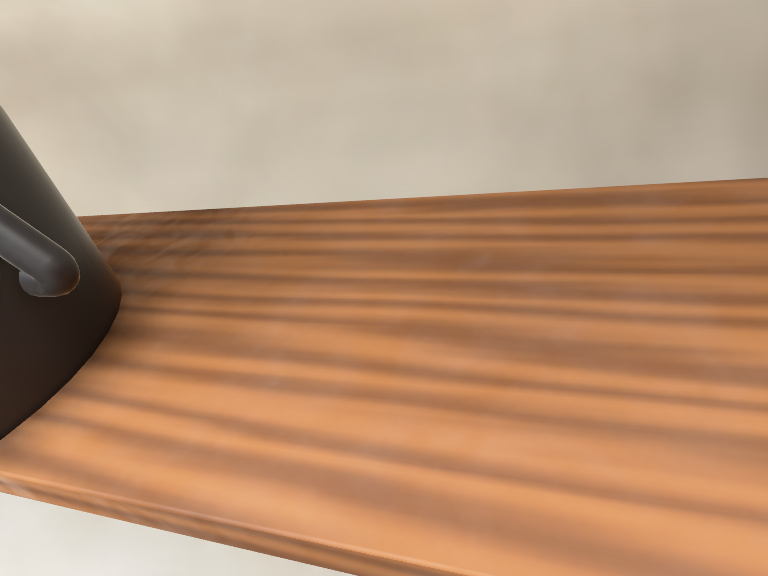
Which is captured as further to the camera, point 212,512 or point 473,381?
point 473,381

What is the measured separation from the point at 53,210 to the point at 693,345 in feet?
1.164

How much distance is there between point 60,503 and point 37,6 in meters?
0.791

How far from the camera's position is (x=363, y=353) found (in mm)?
255

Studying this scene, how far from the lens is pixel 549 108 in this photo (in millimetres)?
616

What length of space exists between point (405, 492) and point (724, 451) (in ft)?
0.379

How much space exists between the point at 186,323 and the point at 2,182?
121mm

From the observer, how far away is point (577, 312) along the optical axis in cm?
24.5

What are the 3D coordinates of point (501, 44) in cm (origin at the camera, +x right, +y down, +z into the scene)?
(14.0, -28.9, 58.6)

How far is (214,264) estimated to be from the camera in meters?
0.363

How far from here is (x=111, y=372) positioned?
28.8 centimetres

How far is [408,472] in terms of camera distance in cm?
19.6

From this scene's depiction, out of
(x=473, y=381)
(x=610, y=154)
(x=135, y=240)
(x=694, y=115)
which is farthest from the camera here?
(x=610, y=154)

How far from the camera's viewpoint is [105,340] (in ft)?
1.035

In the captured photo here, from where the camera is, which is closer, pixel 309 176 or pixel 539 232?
pixel 539 232

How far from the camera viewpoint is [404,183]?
0.742 metres

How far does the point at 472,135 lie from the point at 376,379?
1.673 feet

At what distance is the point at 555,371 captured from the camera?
219 mm

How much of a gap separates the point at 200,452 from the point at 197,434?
12 millimetres

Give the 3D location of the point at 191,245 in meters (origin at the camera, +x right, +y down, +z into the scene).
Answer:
(-0.154, -0.034, 0.396)

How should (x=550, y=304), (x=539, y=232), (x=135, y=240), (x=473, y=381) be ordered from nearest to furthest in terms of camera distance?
1. (x=473, y=381)
2. (x=550, y=304)
3. (x=539, y=232)
4. (x=135, y=240)

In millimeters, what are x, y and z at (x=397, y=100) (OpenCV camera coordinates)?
(18, -253, 664)
